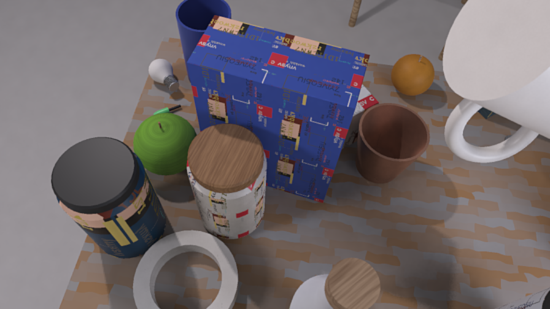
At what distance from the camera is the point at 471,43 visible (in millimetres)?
214

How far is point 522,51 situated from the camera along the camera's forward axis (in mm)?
185

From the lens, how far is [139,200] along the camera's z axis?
38.8cm

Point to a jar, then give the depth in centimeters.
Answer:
[228, 179], 37.8 centimeters

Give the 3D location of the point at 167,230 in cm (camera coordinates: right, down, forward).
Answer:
(-12.7, 9.1, 49.0)

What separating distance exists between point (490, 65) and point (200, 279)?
372 mm

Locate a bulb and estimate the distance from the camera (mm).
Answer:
[163, 73], 580 mm

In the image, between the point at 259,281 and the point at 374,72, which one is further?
the point at 374,72

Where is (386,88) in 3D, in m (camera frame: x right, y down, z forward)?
(0.168, -0.099, 0.620)

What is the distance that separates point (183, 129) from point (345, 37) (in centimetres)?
130.5

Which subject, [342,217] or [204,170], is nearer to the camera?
[204,170]

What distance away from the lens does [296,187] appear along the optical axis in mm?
505

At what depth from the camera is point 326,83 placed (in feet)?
1.192

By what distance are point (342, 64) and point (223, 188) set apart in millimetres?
157

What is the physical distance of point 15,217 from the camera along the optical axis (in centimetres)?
120.4

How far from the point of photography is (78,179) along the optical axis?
1.204ft

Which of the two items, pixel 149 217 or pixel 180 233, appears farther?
pixel 180 233

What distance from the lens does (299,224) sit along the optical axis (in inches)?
19.74

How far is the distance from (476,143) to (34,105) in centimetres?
139.8
